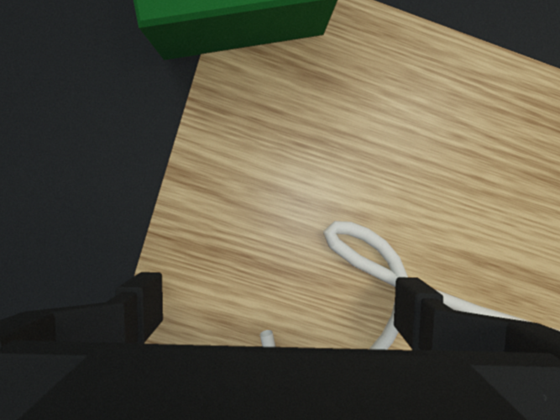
Q: Give the depth of the block at (230, 13) relative to the camera. (Unit: centimeters) Leave out the unit.
A: 9.2
Q: What distance separates the spot at pixel (345, 125) from the camera (centimeters)? Leave out the unit.
A: 12.1
Q: camera to the spot at pixel (296, 217) distance pls
(Unit: centimeters) Leave out the unit.
A: 12.3
Q: Taking depth into account, what's the distance between the spot at pixel (345, 125) and the block at (230, 13) (centimeters)? Leave out the unit.
A: 5.8
Q: Can you tell if the spot at pixel (264, 121) is more than 10 cm away from the camera? Reply YES or NO.
A: YES
Q: Find the distance between the spot at pixel (552, 132) and the camera. (Unit: centimeters) Leave out the unit.
A: 12.7
Q: What depth would a depth sensor at the camera report for the spot at pixel (250, 73) (centimeters)? Leave out the unit.
A: 11.8
Q: How far away from the viewer does the spot at pixel (399, 39) sit (centimeters)? Leave out the unit.
A: 12.0
